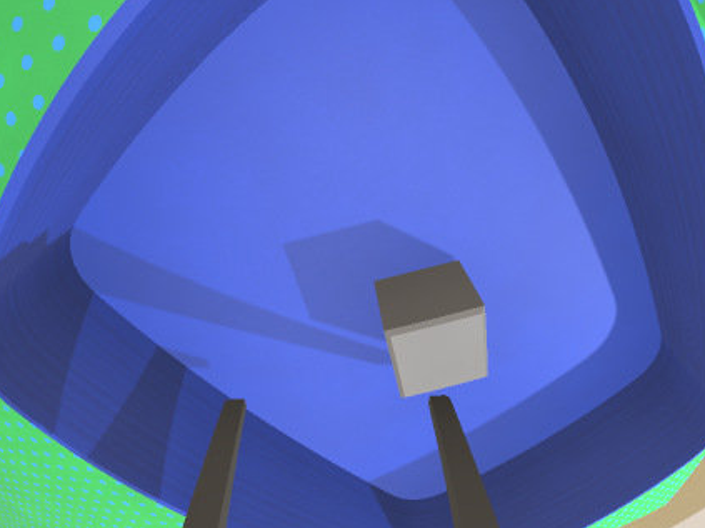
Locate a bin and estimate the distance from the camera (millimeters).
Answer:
(354, 189), 98 millimeters

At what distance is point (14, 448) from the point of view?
159mm

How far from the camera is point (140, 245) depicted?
10.1 cm

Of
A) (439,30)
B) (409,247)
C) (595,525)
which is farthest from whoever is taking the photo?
(595,525)

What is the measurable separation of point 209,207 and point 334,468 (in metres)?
0.12

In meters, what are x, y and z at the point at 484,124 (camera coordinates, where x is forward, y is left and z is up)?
(0.091, -0.033, 0.034)

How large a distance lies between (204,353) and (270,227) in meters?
0.05

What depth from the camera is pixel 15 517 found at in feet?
0.72

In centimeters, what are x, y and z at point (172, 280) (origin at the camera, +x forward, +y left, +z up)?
(10.7, 5.2, -0.5)

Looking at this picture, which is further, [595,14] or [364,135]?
[364,135]

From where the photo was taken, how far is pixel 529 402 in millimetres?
144

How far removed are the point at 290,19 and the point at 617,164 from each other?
0.09 meters

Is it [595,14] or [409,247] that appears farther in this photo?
[409,247]

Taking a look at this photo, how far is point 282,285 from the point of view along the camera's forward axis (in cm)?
11.0

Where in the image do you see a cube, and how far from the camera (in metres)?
(434,328), 0.090 metres

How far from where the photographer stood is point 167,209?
0.317ft

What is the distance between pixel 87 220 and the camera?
0.10 m

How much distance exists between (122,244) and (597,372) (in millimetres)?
178

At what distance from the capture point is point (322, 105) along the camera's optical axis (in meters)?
0.09
